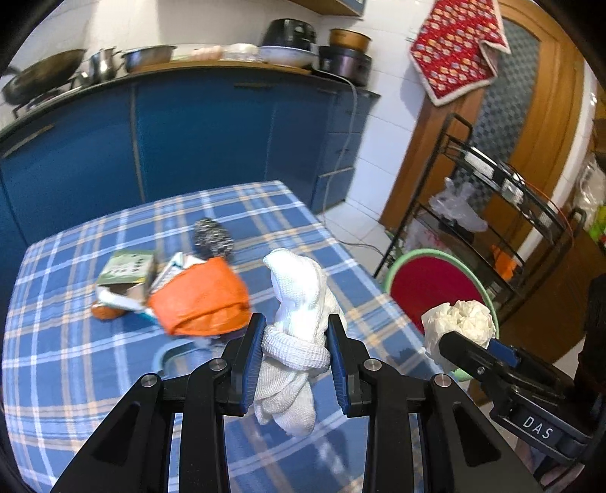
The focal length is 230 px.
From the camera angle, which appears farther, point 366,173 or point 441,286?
point 366,173

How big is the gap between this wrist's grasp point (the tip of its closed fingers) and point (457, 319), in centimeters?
11.3

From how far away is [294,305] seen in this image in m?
0.10

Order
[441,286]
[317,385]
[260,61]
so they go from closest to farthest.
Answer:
1. [317,385]
2. [441,286]
3. [260,61]

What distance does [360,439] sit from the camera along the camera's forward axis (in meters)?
0.16

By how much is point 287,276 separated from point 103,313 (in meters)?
0.23

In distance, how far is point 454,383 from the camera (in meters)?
0.06

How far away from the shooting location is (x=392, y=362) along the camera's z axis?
218mm

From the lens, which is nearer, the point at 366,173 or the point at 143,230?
the point at 143,230

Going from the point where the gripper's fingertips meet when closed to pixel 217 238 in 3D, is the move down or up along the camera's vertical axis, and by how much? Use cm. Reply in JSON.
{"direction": "up", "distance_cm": 6.0}

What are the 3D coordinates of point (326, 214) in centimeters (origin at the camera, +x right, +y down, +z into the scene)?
(17.7, -27.5, 142.3)

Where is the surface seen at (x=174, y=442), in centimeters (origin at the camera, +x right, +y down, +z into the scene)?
(-10.2, 15.2, 13.0)

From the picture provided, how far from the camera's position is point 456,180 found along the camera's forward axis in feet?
3.25

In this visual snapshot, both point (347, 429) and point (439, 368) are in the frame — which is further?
point (439, 368)

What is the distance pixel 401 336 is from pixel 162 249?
0.32 m

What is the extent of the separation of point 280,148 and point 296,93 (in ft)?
0.76

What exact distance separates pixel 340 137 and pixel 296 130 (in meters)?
0.36

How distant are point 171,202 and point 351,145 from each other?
1146mm

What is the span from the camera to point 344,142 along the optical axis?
1.14 metres

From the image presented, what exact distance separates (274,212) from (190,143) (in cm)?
39.7

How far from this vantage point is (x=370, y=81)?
1.02 m

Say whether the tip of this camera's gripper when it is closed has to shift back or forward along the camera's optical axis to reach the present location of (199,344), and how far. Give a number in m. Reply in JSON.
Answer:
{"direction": "forward", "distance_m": 0.063}

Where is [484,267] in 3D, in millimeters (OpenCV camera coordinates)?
(456, 19, 436)

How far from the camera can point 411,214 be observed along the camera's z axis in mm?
603

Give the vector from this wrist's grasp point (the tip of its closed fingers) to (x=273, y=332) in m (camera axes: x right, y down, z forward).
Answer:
(-0.010, -0.003, -0.032)

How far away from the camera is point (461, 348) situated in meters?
0.11

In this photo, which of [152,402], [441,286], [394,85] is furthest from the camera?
[394,85]
